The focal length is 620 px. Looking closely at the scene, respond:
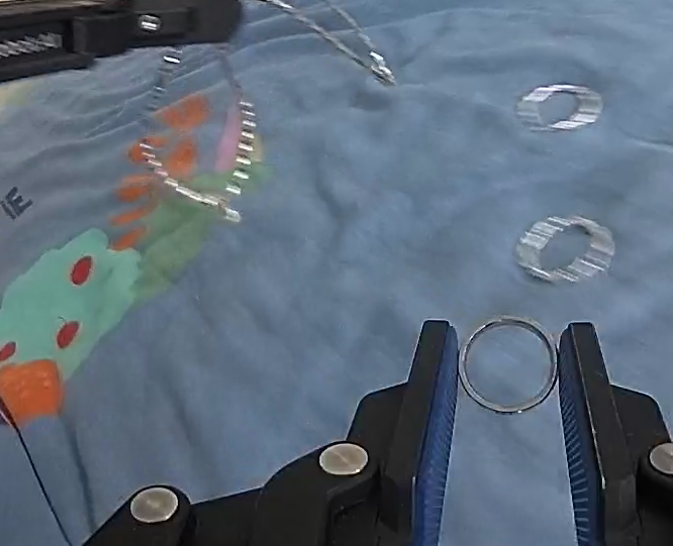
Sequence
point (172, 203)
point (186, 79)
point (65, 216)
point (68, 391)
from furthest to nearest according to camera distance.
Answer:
point (186, 79) → point (65, 216) → point (172, 203) → point (68, 391)

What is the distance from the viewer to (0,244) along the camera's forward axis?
50.7cm

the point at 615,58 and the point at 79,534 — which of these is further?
the point at 615,58

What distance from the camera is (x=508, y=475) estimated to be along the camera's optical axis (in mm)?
228

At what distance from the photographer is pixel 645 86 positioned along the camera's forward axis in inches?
12.09

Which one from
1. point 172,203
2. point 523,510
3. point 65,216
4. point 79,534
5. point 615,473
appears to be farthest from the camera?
point 65,216

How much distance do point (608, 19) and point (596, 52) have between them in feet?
0.126

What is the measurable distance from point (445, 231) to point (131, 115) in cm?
34.9

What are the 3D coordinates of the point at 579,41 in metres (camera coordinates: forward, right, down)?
(0.349, 0.149, -0.145)

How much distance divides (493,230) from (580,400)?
21.3cm

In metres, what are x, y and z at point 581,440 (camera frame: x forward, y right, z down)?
(0.085, 0.035, 0.026)

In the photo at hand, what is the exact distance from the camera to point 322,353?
0.988 feet

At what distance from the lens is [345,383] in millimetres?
287

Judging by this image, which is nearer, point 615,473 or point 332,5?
point 615,473

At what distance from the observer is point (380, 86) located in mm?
398

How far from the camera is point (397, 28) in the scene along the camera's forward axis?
1.414 feet

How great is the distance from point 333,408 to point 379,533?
210 millimetres

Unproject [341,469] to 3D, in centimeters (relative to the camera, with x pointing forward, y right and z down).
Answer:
(7.9, 0.0, 2.6)

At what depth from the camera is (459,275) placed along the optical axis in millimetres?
292

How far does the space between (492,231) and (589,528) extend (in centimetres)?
23.6

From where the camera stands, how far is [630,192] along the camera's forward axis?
0.896 feet

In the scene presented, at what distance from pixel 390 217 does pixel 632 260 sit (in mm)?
130

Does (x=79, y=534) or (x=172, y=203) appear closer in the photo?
(x=79, y=534)
